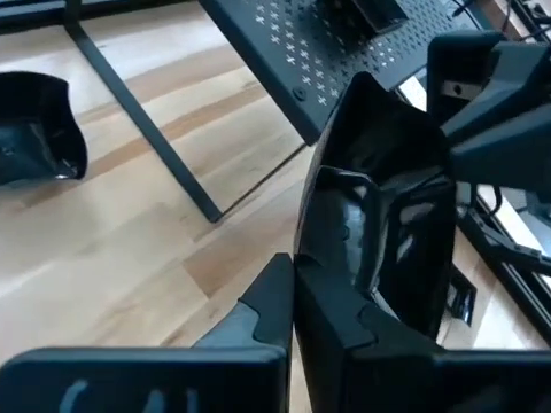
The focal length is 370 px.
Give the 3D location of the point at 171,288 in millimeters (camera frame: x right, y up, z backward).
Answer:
(-83, -65, -293)

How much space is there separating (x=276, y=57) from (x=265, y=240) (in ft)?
0.598

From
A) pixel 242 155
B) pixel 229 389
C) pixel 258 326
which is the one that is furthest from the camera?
pixel 242 155

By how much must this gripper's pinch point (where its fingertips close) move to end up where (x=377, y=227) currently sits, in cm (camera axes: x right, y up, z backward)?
(3.0, 1.2, -2.7)

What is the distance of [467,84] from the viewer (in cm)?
21.2

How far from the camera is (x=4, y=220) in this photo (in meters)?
0.248

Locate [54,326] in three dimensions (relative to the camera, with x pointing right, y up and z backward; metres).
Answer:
(-0.148, -0.080, -0.241)

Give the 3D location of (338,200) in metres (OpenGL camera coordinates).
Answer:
(0.021, 0.002, -0.129)

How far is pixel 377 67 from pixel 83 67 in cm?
25.2

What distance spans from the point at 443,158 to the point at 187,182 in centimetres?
23.9

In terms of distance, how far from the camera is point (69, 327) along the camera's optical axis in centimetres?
24.6

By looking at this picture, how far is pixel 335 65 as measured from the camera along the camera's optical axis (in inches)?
10.07

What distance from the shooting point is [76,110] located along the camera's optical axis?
306 mm

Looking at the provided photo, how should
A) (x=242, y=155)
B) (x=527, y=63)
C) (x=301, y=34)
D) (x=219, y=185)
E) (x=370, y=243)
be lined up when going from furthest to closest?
(x=242, y=155), (x=219, y=185), (x=301, y=34), (x=527, y=63), (x=370, y=243)

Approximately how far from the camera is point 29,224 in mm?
256

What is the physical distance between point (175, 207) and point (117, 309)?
0.317 ft

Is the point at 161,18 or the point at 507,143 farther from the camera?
the point at 161,18

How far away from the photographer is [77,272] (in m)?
0.261

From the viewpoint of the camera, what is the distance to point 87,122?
307 millimetres

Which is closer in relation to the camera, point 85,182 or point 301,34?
point 301,34

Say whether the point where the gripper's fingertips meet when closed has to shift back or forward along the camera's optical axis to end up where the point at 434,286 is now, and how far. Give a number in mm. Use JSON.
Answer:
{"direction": "forward", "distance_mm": 39}

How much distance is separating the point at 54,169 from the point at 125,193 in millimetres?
55

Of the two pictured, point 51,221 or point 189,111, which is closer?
point 51,221

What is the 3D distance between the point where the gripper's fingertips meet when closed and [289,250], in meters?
0.262

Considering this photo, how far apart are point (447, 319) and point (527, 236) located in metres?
0.257

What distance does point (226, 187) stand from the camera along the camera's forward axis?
35.8cm

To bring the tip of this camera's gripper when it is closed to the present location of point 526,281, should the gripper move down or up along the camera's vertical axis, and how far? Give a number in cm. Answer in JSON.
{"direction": "down", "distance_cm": 9.2}
